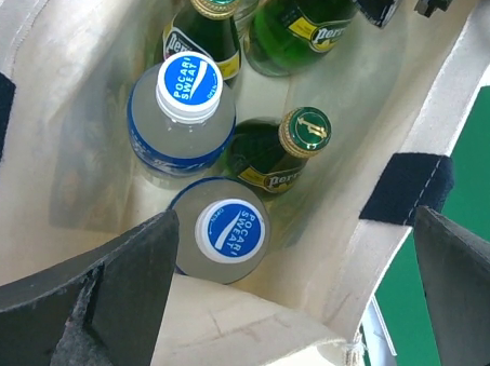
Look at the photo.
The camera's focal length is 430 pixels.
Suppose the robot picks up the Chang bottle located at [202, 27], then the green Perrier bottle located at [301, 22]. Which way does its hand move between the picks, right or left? Right.
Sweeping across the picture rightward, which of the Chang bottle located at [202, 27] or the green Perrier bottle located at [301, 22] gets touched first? The Chang bottle.
